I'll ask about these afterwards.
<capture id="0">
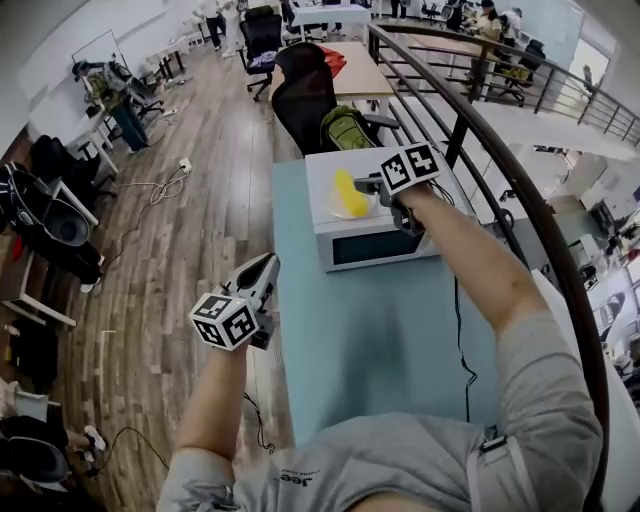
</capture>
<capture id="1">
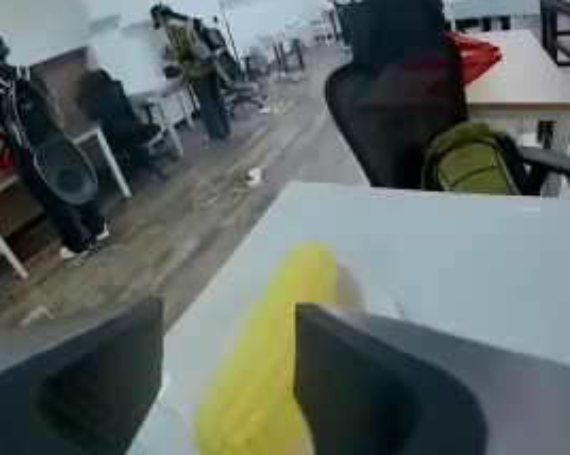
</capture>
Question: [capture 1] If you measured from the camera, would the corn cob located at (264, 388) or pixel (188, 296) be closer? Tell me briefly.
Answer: The corn cob located at (264, 388) is closest.

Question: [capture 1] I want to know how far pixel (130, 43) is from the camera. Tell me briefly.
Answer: Its depth is about 280cm.

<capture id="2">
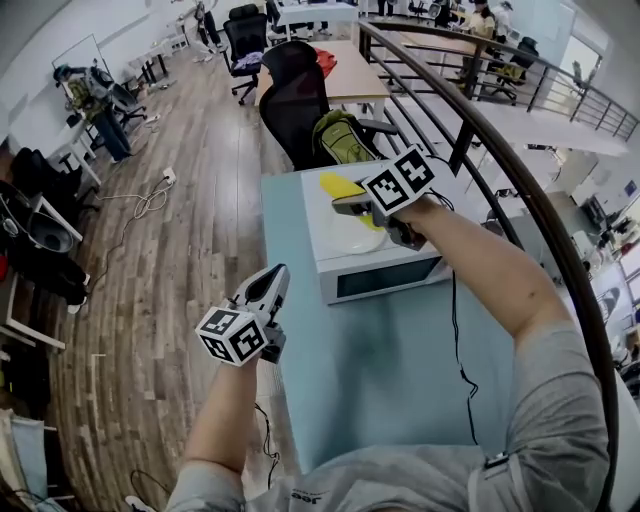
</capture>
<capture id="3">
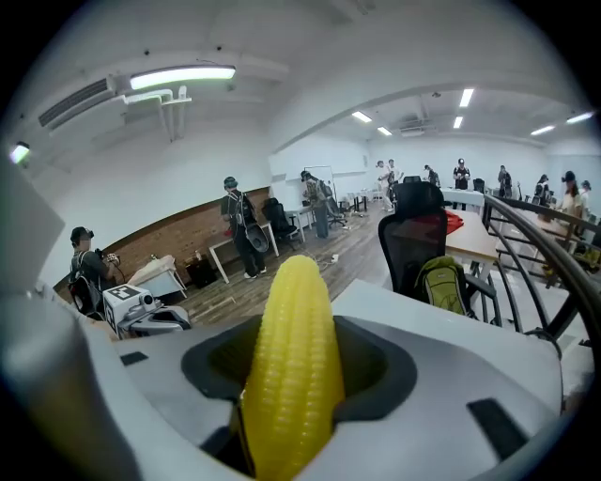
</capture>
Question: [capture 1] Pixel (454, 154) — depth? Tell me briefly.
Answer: The camera is 84cm from pixel (454, 154).

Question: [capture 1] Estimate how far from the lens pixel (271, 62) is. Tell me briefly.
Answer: Roughly 481cm.

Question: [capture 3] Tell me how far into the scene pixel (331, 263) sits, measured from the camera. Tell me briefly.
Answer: Approximately 221cm.

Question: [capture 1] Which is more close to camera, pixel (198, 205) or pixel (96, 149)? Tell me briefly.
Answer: Looks like pixel (198, 205).

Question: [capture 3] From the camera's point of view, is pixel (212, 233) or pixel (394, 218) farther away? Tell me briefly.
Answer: Pixel (212, 233), I'd say.

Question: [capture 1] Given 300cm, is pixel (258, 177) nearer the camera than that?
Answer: yes

